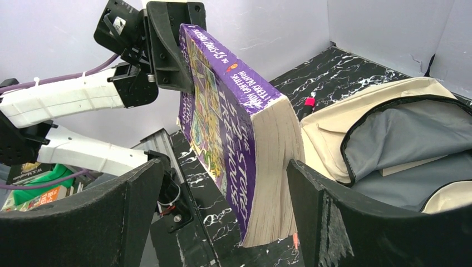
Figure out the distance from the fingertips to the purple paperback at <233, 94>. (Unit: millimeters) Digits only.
43
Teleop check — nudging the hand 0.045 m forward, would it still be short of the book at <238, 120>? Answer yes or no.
no
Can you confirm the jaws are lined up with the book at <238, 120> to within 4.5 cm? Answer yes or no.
yes
